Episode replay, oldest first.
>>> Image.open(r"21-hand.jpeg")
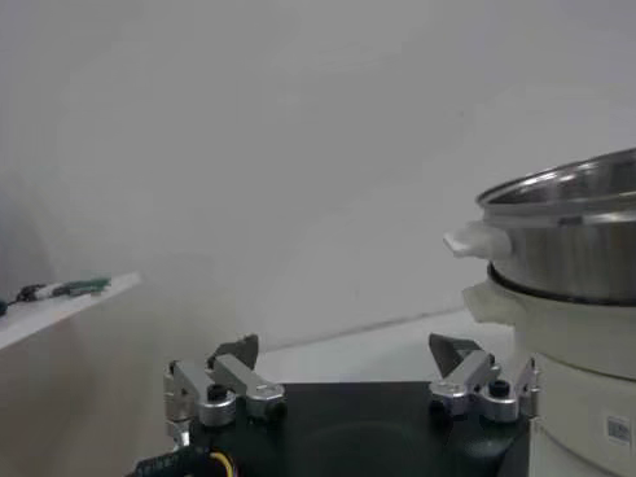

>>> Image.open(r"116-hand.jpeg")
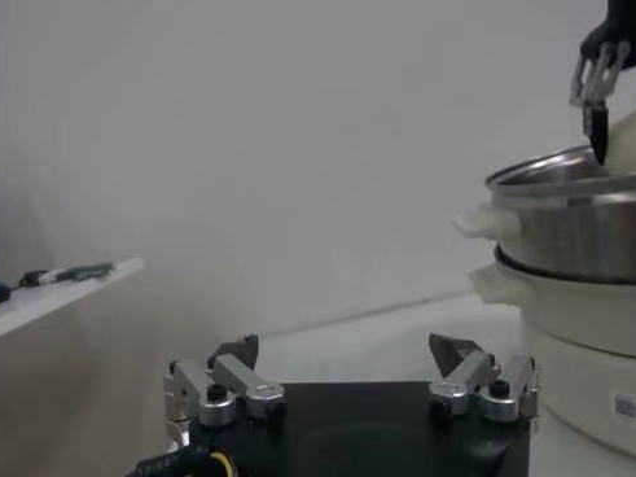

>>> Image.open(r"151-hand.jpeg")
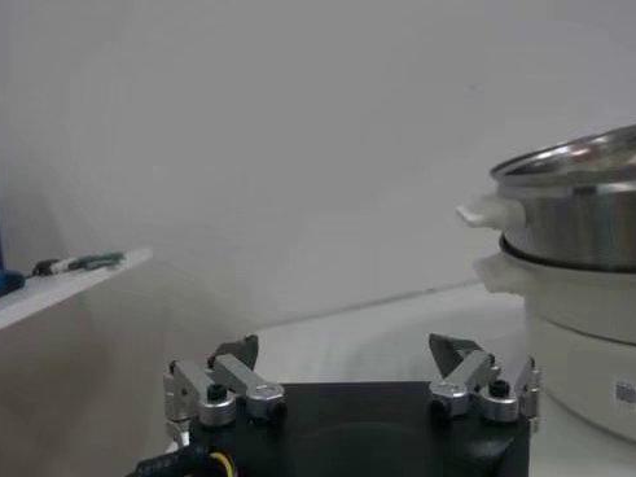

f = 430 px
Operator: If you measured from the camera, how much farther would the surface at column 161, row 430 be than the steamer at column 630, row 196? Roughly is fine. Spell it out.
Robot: sixty-three centimetres
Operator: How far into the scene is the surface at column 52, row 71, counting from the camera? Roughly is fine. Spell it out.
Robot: seventy-eight centimetres
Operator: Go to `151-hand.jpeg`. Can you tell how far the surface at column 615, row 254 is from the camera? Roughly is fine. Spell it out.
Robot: twenty-nine centimetres
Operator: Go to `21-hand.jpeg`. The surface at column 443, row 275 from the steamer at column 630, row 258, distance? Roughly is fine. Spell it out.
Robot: forty-eight centimetres
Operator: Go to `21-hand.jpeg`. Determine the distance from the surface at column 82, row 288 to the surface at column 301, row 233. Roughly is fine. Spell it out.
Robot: thirty-five centimetres
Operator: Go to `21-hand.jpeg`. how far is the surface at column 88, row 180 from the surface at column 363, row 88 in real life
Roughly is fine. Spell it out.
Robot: fifty-three centimetres
